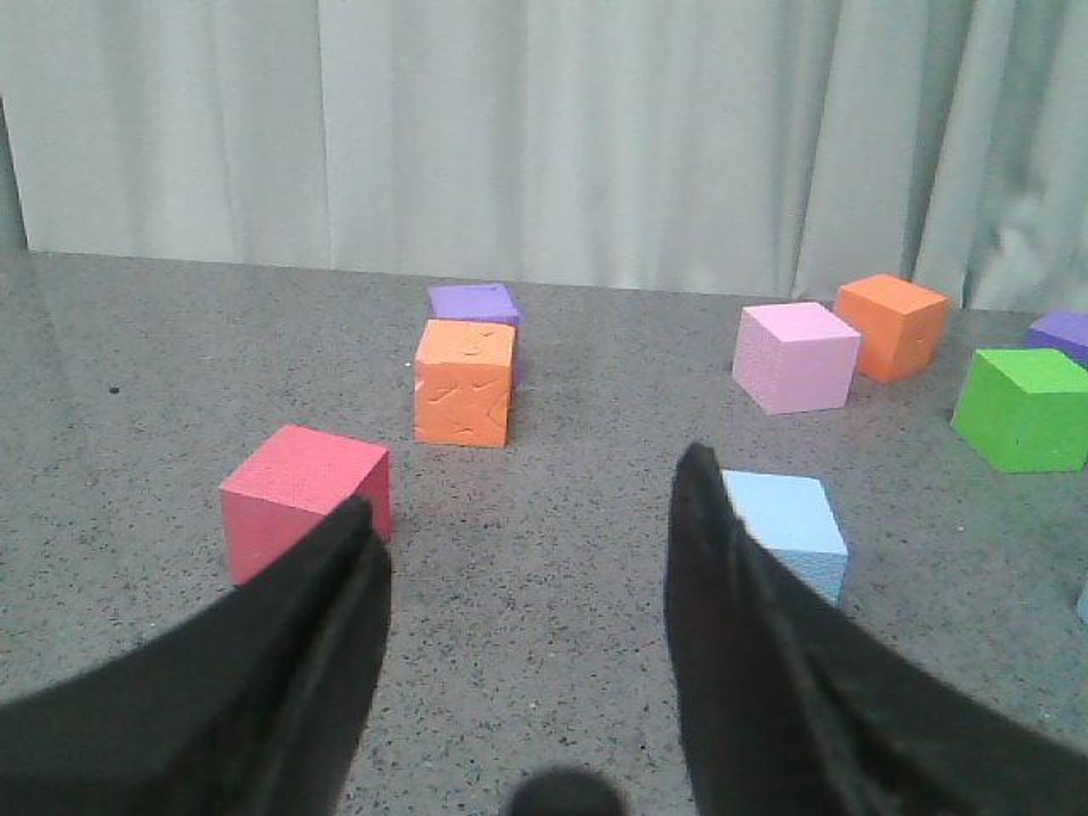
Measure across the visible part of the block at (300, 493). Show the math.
True size ≈ 8.1 cm
Endpoints: (223, 516), (388, 468)
Size in pixels = sqrt((388 - 223)^2 + (516 - 468)^2) = 172 px
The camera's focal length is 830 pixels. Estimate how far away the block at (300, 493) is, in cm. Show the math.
Depth = focal length * true size / size in pixels = 830 * 8.1 / 172 = 39.1 cm
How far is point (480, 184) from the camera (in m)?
0.77
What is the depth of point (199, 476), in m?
0.51
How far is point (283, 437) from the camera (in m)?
0.43
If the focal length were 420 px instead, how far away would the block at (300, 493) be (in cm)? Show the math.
Depth = focal length * true size / size in pixels = 420 * 8.1 / 172 = 19.8 cm
